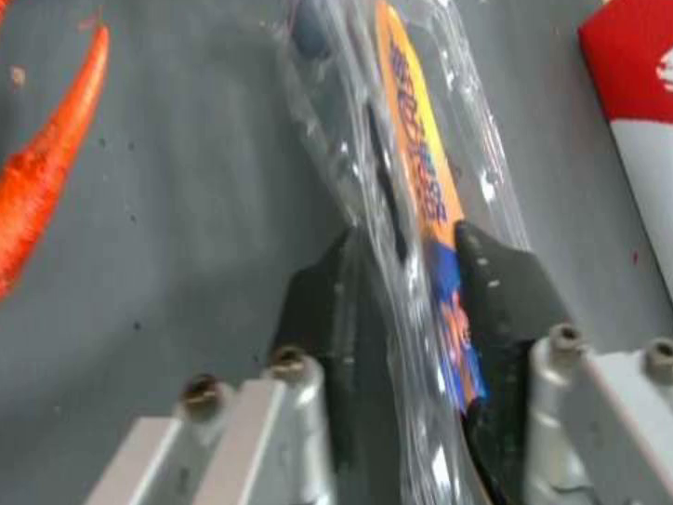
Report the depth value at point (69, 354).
I'd say 0.113m.
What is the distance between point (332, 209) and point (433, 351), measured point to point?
About 0.056m.
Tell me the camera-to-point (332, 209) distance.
About 0.165m.
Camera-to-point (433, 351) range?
About 0.131m from the camera.
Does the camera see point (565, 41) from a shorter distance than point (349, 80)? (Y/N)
N
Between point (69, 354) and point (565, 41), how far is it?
0.369m
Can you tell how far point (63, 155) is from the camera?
Its depth is about 0.104m.
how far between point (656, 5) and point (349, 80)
Around 0.296m.
